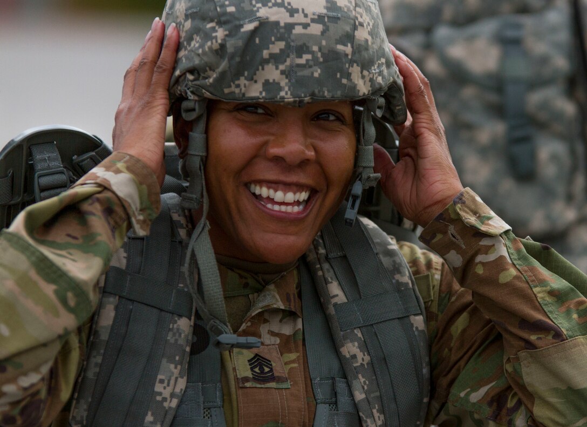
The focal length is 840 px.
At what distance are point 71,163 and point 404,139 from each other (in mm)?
1139

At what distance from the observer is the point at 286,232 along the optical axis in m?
2.59

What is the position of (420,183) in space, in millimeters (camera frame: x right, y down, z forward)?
(418, -100, 2787)

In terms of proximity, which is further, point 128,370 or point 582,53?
point 582,53

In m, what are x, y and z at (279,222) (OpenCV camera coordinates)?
(-0.04, 0.03, 2.58)

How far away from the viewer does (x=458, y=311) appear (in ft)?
9.18

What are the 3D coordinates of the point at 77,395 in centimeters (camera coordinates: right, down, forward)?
(-60, 50, 233)

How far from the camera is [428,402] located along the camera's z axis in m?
2.78

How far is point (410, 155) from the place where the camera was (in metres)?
2.94

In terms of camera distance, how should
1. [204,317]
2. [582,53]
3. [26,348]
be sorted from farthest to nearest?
[582,53] > [204,317] > [26,348]

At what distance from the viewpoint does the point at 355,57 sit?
2490 mm

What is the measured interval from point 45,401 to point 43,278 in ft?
1.08

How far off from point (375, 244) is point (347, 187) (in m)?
0.26

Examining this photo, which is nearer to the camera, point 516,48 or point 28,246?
point 28,246

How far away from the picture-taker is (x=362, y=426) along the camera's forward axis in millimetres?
2580

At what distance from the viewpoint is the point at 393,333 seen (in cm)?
268

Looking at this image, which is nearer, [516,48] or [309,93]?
[309,93]

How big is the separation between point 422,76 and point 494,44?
10.4 ft

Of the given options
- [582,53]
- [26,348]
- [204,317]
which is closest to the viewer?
[26,348]

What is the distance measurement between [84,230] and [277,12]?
82 centimetres

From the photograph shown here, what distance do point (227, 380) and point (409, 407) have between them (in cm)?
59

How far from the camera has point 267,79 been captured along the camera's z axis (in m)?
2.42

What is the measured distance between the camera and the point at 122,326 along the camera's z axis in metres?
2.39
